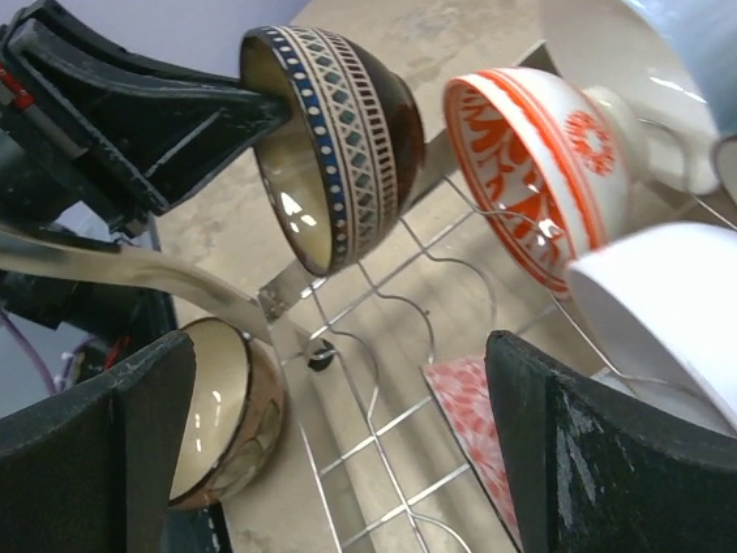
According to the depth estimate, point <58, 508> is 7.7 cm from the camera.
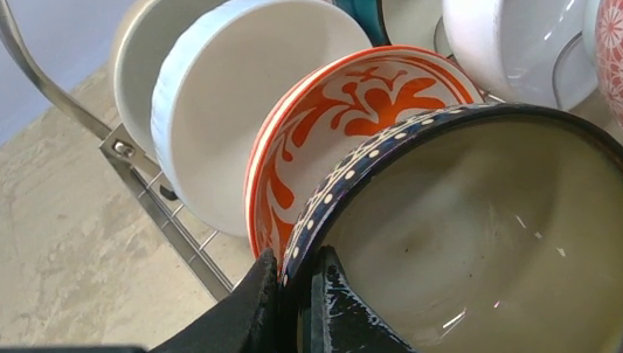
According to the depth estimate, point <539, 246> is 16.0 cm from the camera.
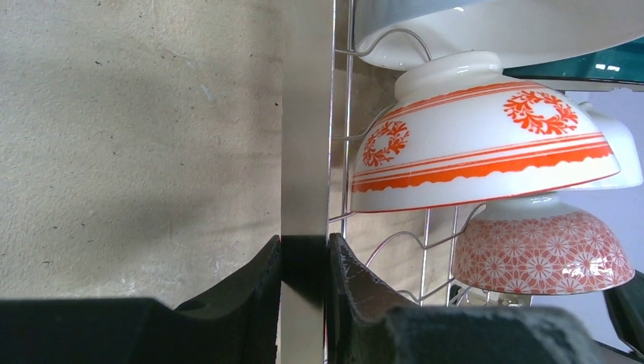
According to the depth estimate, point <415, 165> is 14.2 cm from the camera.
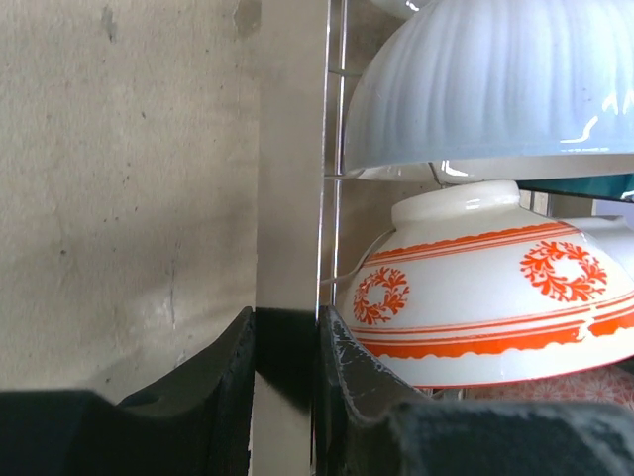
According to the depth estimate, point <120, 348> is 15.7 cm from the camera.
